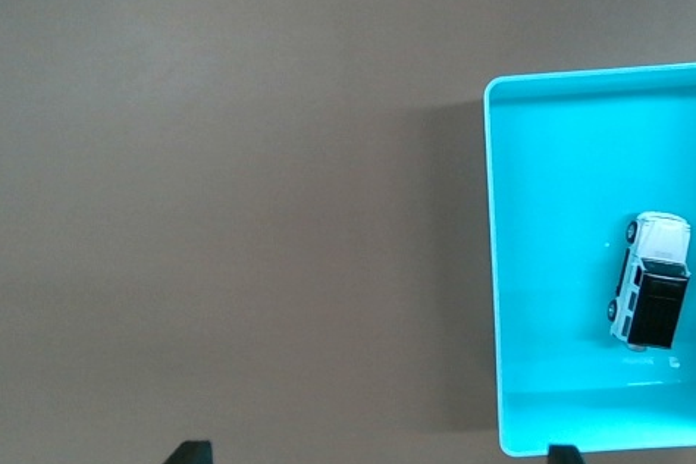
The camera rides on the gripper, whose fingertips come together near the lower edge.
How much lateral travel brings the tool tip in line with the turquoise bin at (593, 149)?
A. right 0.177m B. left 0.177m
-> A
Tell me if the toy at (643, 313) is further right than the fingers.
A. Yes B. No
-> A
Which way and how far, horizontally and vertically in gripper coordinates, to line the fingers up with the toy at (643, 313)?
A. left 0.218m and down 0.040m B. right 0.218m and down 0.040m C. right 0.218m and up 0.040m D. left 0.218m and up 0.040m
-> B
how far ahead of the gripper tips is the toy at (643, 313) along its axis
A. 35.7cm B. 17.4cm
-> A
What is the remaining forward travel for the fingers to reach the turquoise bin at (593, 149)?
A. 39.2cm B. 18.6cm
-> A
